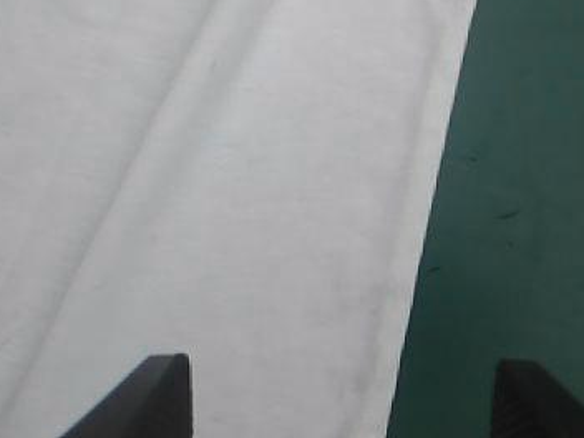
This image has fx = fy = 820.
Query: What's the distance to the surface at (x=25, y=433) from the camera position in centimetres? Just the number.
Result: 29.2
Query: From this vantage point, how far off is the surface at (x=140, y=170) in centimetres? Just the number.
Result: 28.5
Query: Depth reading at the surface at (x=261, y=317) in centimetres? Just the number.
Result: 28.7
